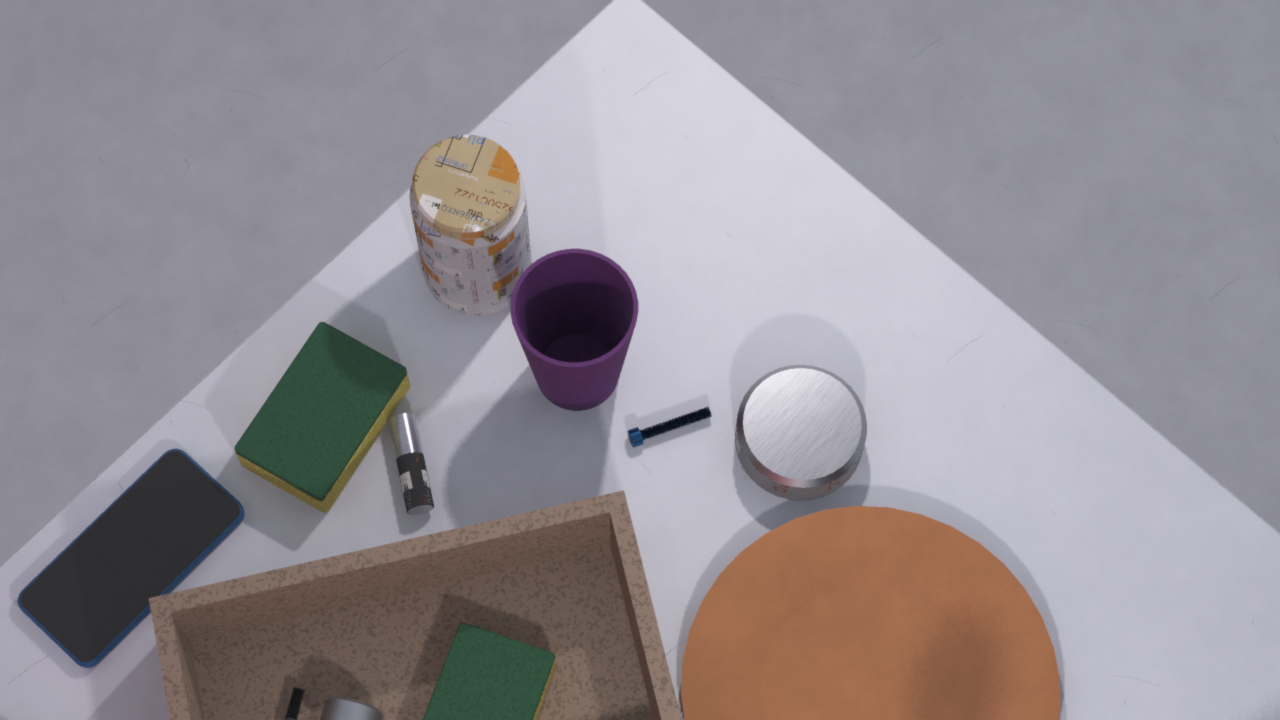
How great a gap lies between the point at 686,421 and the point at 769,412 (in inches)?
2.35

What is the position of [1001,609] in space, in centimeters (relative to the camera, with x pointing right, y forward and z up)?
(23.1, 157.8, -16.0)

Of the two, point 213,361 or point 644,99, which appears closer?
point 644,99

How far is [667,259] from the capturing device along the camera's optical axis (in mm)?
1679

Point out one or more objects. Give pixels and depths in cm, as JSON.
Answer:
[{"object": "can", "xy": [800, 432], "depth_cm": 159.7}, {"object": "jar", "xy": [470, 223], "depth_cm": 153.7}]

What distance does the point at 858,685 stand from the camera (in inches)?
61.75

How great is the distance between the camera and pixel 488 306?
164.4 cm

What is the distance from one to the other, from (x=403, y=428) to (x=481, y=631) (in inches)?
5.90

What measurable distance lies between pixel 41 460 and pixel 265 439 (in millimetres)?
751

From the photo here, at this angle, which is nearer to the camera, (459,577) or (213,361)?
(459,577)

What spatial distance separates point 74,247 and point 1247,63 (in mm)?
1159

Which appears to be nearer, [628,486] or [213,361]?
[628,486]

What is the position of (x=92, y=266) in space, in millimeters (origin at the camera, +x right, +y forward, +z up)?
(-522, 2349, 89)

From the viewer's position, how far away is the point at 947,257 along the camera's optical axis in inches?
66.17

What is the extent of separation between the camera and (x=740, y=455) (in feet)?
5.284

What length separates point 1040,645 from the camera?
156.7 centimetres

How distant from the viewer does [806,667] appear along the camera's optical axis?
5.159 ft

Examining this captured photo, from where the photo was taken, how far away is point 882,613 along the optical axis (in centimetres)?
158.6
